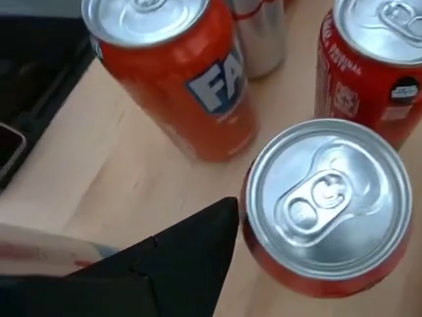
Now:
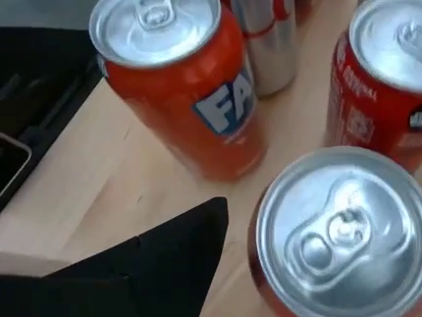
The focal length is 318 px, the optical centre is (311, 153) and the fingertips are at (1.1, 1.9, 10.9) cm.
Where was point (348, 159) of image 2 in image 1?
[331, 129]
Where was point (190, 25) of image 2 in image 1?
[181, 6]
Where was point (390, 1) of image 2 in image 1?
out of view
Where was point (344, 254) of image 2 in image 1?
[328, 214]
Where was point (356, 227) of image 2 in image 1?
[338, 190]
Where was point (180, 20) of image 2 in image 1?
[170, 1]
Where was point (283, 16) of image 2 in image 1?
out of view
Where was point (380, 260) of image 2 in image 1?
[360, 218]
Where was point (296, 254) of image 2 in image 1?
[285, 217]
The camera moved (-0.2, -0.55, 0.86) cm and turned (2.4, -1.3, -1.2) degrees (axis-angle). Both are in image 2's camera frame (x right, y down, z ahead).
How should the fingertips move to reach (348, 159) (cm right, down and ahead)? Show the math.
In image 1: (331, 129)
Lens distortion: small
Without the rotation = (331, 129) rotated by (-2.4, 1.3, 1.2) degrees = (339, 143)
Shift in y = 143 − 159 = -16 px
Pixels from centre = 143 − 153 = -10 px
Depth = (focal length × move down − pixels from centre × move ahead) ÷ shift = (318 × (-0.55) − (-10) × 0.86) ÷ (-16) = (-174.9 − (-8.6)) ÷ (-16) = -166.3 ÷ (-16) = 10.4 cm
Right of the camera = (x − centre x) × depth ÷ focal length = (348 − 311) × 10.4 ÷ 318 = 1.2 cm
Down from the camera = (y − centre y) × depth ÷ focal length = (159 − 153) × 10.4 ÷ 318 = 0.2 cm
From the fingertips = (right, down, depth) − fingertips = (1.2, 0.2, 10.4) − (1.1, 1.9, 10.9) = (0.1, -1.7, -0.5) cm
If I closed now, would that point be between the fingertips? maybe
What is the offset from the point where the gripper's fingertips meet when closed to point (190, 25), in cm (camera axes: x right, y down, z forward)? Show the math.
In image 1: (181, 6)
Lens distortion: small
Without the rotation = (181, 6) rotated by (-2.4, 1.3, 1.2) degrees = (194, 21)
Shift in x = 194 − 190 = 4 px, too small to triangulate
Estimated depth ≈ 13.3 cm
Right of the camera = (x − centre x) × depth ÷ focal length = (190 − 311) × 13.3 ÷ 318 = -5.1 cm
Down from the camera = (y − centre y) × depth ÷ focal length = (25 − 153) × 13.3 ÷ 318 = -5.4 cm
From the fingertips = (right, down, depth) − fingertips = (-5.1, -5.4, 13.3) − (1.1, 1.9, 10.9) = (-6.2, -7.3, 2.4) cm
If I closed now, would that point be between the fingertips? no
